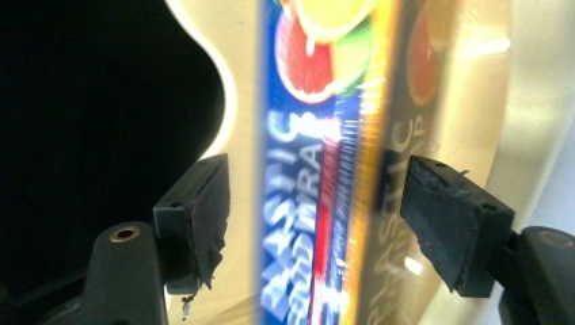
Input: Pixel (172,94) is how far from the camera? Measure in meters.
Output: It's roughly 0.218 m from the lens.
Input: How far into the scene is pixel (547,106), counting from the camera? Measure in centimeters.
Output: 17.8 cm from the camera.
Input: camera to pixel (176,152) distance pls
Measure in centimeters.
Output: Pixel (176,152) sits about 23.0 cm away.
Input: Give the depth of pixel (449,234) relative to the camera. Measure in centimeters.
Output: Pixel (449,234) sits about 7.7 cm away.
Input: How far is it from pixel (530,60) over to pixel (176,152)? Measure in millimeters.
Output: They're about 250 mm apart.
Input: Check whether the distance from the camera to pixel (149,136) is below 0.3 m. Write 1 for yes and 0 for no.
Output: 1
